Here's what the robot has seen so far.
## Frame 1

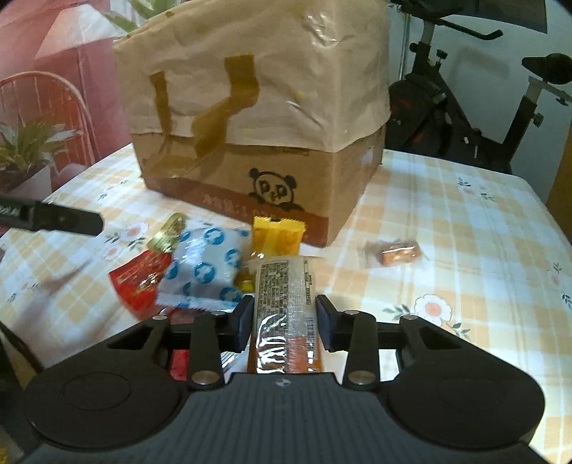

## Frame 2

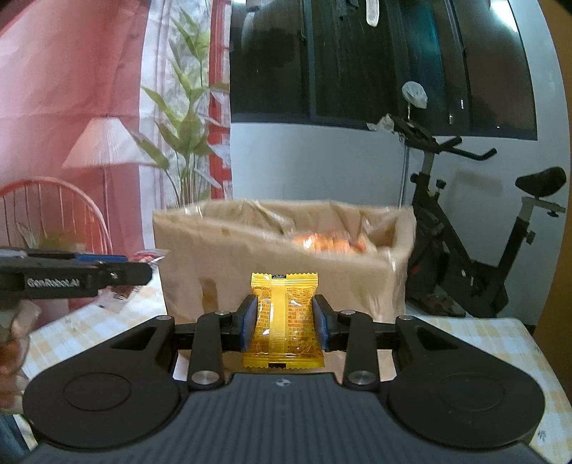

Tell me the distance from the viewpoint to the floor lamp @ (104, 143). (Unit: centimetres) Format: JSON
{"estimate_cm": 51.2}
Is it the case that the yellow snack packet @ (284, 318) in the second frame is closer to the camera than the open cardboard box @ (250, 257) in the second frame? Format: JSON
{"estimate": true}
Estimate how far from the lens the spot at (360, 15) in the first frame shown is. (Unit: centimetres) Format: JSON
{"estimate_cm": 13.8}
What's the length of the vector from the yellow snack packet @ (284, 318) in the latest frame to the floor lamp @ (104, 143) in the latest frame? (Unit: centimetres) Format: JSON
{"estimate_cm": 63.8}
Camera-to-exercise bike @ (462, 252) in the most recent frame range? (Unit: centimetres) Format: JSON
{"estimate_cm": 97.6}
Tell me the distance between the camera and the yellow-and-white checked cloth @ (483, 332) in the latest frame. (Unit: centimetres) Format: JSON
{"estimate_cm": 37.2}
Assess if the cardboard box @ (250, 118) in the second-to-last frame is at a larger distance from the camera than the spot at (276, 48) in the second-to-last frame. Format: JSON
{"estimate": true}
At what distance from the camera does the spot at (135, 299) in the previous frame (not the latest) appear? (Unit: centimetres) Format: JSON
{"estimate_cm": 19.2}
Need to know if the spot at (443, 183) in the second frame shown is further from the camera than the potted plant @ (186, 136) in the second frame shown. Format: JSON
{"estimate": true}
